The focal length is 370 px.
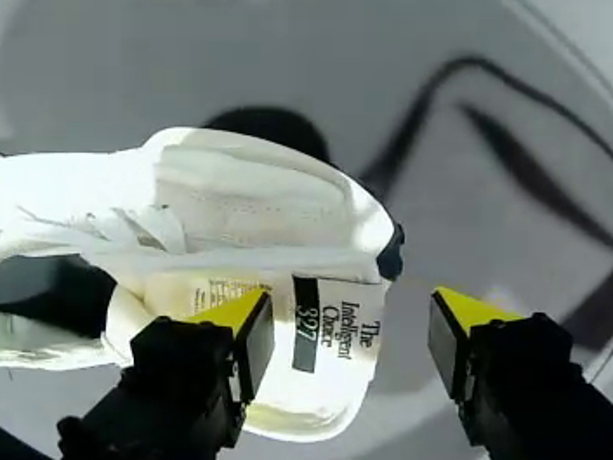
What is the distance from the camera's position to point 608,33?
19.0cm

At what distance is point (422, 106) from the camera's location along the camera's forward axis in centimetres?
18.4

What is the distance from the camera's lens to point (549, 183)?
0.692 feet

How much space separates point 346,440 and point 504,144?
0.752 feet

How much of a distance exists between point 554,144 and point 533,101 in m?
0.036

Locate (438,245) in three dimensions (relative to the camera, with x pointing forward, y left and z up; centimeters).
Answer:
(20.7, -7.7, -1.1)

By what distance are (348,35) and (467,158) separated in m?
0.099

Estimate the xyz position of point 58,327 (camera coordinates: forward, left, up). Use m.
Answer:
(0.180, 0.149, -0.065)

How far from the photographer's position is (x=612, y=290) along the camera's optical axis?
255 mm

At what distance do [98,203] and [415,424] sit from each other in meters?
0.255

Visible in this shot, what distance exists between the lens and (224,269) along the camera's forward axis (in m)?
0.135

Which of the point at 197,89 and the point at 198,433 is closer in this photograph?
the point at 198,433

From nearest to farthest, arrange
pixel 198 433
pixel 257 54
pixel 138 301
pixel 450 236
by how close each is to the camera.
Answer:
pixel 198 433 < pixel 138 301 < pixel 257 54 < pixel 450 236

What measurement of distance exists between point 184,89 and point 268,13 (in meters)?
0.057

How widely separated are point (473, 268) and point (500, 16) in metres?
0.162

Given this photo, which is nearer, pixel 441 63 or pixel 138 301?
pixel 138 301

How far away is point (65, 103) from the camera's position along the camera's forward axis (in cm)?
15.5

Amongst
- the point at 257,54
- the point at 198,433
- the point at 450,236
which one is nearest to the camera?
the point at 198,433

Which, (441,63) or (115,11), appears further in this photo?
(441,63)

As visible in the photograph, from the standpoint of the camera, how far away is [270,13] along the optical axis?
0.160m

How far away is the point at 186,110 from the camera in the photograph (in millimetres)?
167

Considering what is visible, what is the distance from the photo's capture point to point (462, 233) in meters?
0.208

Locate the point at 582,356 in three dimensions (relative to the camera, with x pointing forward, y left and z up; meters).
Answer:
(0.269, -0.257, -0.140)
